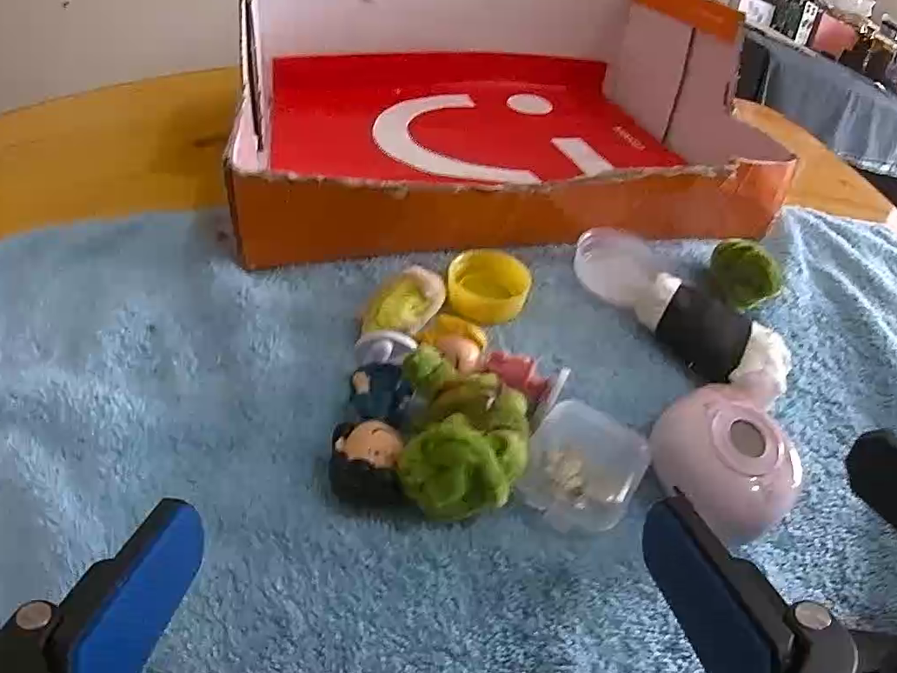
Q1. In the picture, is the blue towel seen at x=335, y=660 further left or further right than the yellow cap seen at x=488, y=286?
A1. Left.

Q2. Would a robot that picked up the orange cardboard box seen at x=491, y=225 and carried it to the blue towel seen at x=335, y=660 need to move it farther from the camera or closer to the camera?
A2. Closer.

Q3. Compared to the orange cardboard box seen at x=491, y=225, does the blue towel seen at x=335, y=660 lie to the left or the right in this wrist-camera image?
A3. Left.

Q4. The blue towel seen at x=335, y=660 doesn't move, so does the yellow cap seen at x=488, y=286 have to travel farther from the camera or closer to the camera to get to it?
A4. Closer.

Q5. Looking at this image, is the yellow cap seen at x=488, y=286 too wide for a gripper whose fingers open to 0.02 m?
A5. Yes.

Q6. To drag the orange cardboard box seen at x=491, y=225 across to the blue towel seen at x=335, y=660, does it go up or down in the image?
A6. Down.

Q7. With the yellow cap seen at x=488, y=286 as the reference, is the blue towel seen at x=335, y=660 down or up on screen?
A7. Down.

